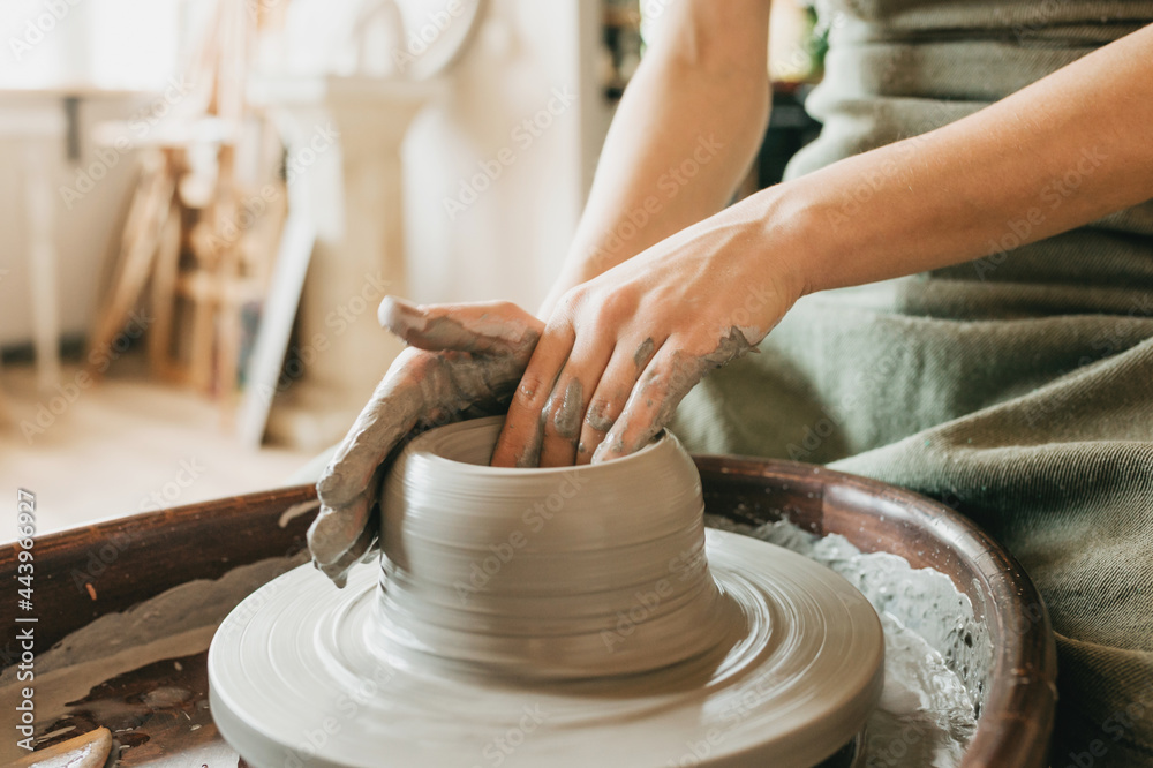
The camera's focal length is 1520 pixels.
the clay vessel rim at 438,459 ↔ the spot at 595,415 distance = 8.0 centimeters
the clay vessel rim z distance from camera = 68.0 centimeters
the spot at 1067,175 depth (from camera) = 75.7 centimeters
the spot at 424,584 compared to the spot at 891,90, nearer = the spot at 424,584
the spot at 595,415 distance to camera = 71.2 centimeters
